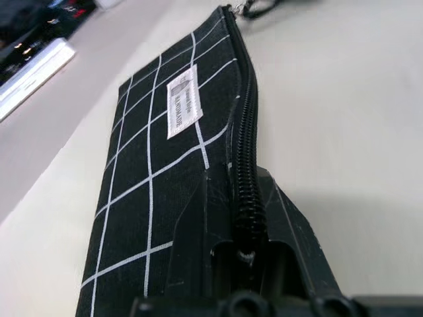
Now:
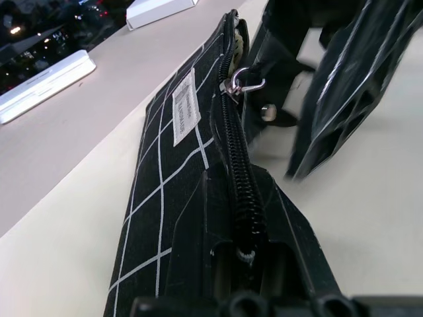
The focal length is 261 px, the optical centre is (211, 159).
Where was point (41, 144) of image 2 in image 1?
[36, 130]
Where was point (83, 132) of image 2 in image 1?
[76, 108]
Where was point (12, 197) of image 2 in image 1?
[18, 180]
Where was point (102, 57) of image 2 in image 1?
[80, 43]
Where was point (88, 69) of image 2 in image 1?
[68, 55]
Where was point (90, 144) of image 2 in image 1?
[84, 116]
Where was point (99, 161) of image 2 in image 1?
[96, 127]
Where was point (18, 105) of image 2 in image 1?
[6, 103]
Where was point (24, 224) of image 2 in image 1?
[35, 197]
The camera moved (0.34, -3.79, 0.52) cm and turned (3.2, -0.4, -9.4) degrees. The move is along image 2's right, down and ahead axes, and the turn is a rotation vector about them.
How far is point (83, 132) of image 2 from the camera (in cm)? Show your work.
Match in image 1: (76, 108)
Lens distortion: small
With the camera's turn undone = (76, 108) rotated by (-3.2, 0.4, 9.4) degrees = (89, 102)
Disparity in y = 102 − 132 = -30 px
Pixels from centre = 102 − 159 = -57 px
Depth = (focal length × move down − pixels from centre × move ahead) ÷ disparity = (261 × (-3.79) − (-57) × 0.52) ÷ (-30) = (-989.19 − (-29.64)) ÷ (-30) = -959.55 ÷ (-30) = 32.0 cm
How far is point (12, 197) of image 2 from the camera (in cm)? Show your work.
Match in image 1: (18, 180)
Lens distortion: too large to triangulate
Depth by eye ≈ 27.7 cm
